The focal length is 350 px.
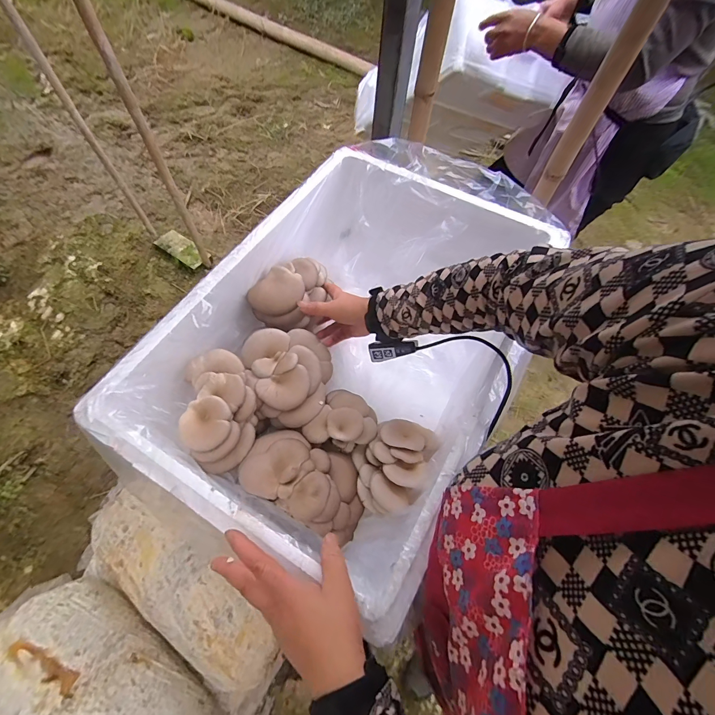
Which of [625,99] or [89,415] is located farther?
[625,99]

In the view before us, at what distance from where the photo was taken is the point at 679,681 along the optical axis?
139 mm

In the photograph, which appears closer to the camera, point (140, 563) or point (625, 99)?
point (140, 563)

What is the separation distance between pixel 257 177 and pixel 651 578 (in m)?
2.289

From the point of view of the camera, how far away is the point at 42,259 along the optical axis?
64.89 inches

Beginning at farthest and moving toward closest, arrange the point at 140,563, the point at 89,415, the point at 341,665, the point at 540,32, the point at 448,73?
the point at 448,73
the point at 540,32
the point at 140,563
the point at 89,415
the point at 341,665

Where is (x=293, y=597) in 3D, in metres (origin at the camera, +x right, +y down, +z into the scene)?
(-0.054, 0.200, 0.292)

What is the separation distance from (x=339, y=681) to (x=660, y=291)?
0.337 m

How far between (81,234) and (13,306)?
45.4cm

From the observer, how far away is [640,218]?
2.064m

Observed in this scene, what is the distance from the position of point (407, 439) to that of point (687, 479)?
329mm

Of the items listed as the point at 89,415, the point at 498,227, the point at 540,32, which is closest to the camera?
the point at 89,415

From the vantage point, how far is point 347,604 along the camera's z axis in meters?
0.295

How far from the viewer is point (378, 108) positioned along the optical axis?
0.693 metres

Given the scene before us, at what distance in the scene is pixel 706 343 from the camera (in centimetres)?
17.0

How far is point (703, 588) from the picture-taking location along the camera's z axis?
14.3 cm

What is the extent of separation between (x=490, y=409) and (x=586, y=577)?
0.227 metres

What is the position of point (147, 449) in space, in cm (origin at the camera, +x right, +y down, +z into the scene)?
(-22.5, 9.9, 37.4)

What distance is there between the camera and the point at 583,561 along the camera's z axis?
18.7 cm

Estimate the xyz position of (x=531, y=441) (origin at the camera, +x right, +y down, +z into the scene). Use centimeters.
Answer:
(12.3, 5.9, 24.6)

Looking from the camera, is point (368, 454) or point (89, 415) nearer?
point (89, 415)

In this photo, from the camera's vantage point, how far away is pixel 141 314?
1557mm

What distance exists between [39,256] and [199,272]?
0.780m
